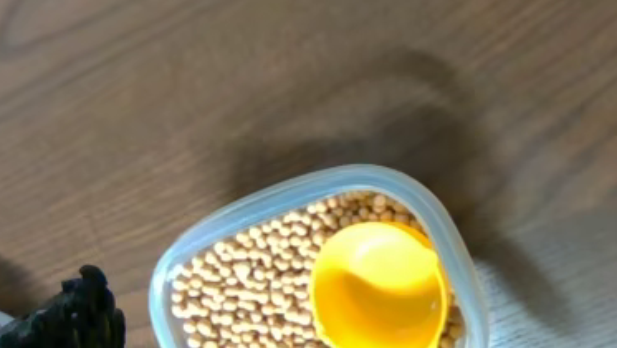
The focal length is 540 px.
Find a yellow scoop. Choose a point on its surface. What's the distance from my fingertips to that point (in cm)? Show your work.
Where the fingertips would meet: at (362, 310), depth ~ 9.5 cm
Yellow scoop: at (377, 280), depth ~ 25.6 cm
Forward = object depth - fingertip depth = 25.6 - 9.5 = 16.1 cm
Right of the fingertips ~ 0.7 cm
Down from the fingertips ~ 4.5 cm
Distance = sqrt(forward**2 + right**2 + down**2) = sqrt(16.1**2 + 0.7**2 + 4.5**2) = 16.7 cm
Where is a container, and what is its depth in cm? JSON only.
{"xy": [290, 196], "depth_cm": 25.0}
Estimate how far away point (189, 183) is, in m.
0.34
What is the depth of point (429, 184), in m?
0.30
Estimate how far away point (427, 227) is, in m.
0.23
